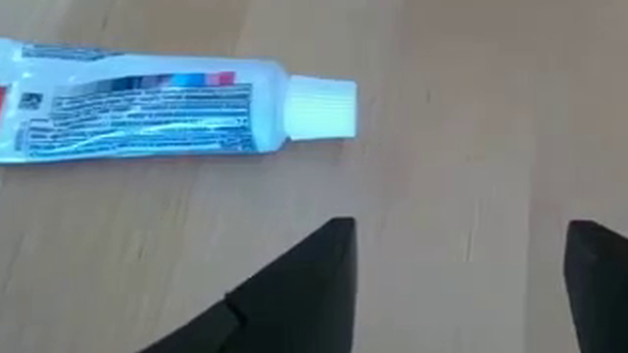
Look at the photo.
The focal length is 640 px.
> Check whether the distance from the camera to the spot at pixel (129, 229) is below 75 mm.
nope
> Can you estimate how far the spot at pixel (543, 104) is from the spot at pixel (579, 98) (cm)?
Straight-line distance, the spot at pixel (579, 98) to the spot at pixel (543, 104): 1.3 cm.
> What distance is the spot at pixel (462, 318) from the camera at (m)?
From where the picture was taken, the spot at pixel (462, 318) is about 0.172 m away.
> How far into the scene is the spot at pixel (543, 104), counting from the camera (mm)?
Looking through the camera, the spot at pixel (543, 104) is about 196 mm away.
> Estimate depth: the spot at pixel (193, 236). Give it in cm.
The spot at pixel (193, 236) lies at roughly 17.4 cm from the camera.
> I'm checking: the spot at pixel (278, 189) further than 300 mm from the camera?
nope
